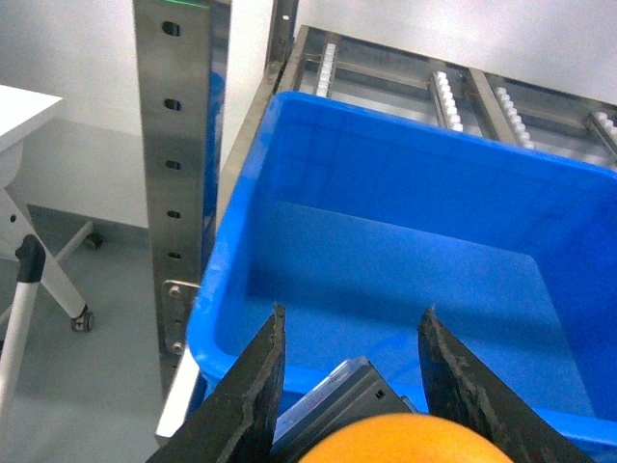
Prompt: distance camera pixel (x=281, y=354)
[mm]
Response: 86

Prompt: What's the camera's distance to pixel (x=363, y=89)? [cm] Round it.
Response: 100

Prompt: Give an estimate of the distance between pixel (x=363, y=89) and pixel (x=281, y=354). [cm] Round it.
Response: 102

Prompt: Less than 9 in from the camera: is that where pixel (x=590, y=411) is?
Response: No

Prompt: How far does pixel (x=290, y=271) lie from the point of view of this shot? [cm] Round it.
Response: 47

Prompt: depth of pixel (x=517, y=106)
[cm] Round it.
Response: 106

